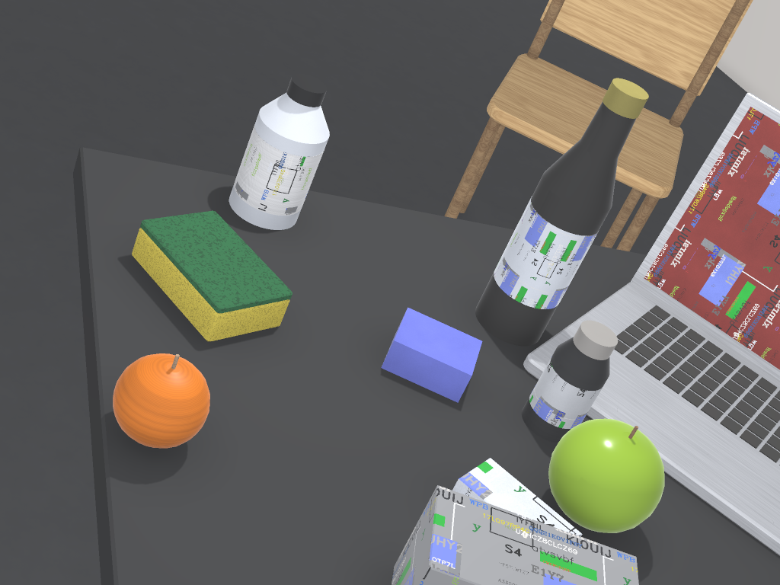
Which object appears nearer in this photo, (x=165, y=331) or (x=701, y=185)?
(x=165, y=331)

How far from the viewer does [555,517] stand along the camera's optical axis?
83.6cm

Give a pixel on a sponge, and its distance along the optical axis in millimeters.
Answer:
(211, 274), 909 millimeters

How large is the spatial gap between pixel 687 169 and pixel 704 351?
10.118 feet

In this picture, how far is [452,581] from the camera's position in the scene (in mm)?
692

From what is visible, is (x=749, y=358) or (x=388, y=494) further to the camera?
(x=749, y=358)

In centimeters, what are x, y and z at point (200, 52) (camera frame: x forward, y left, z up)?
(349.0, 52.5, 66.7)

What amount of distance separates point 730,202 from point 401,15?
10.735ft

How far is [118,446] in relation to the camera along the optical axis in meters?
0.784

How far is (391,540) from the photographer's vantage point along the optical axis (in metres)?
0.805

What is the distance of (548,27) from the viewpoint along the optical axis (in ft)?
9.844

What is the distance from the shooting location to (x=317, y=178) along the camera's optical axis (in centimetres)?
315.5

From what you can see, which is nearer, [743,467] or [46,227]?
[743,467]

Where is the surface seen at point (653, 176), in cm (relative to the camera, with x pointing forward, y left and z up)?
(273.4, -57.4, 25.2)

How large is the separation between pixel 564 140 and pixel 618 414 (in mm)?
1782

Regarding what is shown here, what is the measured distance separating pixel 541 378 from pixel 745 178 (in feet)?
1.020

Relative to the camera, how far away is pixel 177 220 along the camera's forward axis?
95.0cm

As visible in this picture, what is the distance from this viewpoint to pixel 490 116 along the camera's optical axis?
273.9cm
